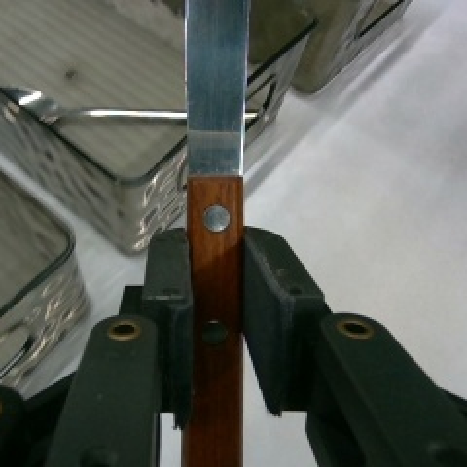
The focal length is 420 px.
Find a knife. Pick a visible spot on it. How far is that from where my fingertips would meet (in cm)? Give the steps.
Where the fingertips would meet: pixel (214, 261), depth ≈ 11.4 cm
Knife: pixel (216, 288), depth ≈ 9.1 cm
Forward = object depth − fingertip depth = 9.1 − 11.4 = -2.3 cm
Right of the fingertips ≈ -0.1 cm
Down from the fingertips ≈ 0.4 cm
Total distance = √(forward² + right² + down²) = √((-2.3)² + (-0.1)² + 0.4²) = 2.3 cm
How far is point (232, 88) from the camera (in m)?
0.084
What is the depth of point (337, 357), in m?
0.062
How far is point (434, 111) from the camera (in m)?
0.311
